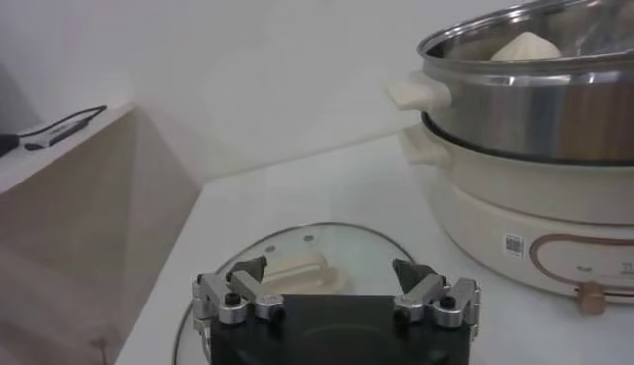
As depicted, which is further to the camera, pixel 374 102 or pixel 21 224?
pixel 21 224

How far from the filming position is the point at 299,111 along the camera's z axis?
2.175 feet

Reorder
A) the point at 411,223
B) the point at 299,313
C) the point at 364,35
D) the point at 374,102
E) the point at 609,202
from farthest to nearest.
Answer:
the point at 374,102
the point at 364,35
the point at 411,223
the point at 609,202
the point at 299,313

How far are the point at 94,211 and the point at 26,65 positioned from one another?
0.327m

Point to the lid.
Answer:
(298, 248)

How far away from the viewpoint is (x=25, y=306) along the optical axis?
0.900 meters

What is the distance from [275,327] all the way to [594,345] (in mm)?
281

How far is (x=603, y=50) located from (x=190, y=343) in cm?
58.2

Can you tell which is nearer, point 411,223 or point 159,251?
point 411,223

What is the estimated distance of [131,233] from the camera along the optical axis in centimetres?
79.8

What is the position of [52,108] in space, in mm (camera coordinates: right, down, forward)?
(-536, -151, 648)

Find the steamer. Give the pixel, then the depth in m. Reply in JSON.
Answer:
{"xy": [535, 119], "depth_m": 0.224}

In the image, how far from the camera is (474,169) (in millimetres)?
291

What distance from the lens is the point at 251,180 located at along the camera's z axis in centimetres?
67.1

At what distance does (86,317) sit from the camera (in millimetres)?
935

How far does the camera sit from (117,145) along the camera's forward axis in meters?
0.685

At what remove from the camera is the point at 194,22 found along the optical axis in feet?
1.897

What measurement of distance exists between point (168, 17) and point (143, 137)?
0.249 m

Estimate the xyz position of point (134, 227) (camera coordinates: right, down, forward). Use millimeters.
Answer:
(-451, 107, 791)
